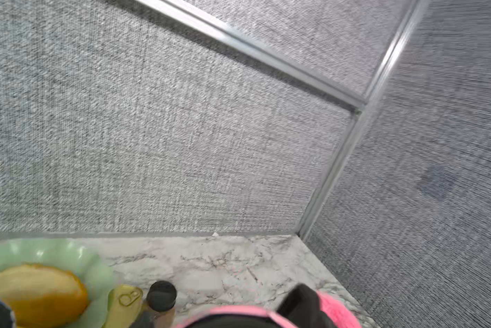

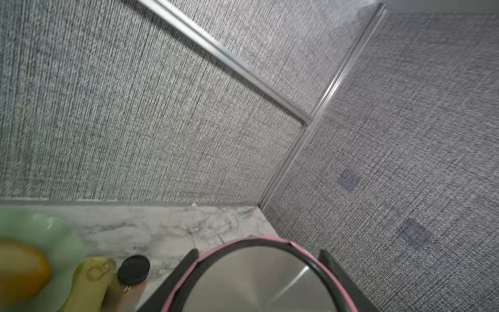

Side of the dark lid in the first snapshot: left.
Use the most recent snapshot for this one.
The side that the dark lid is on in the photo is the left.
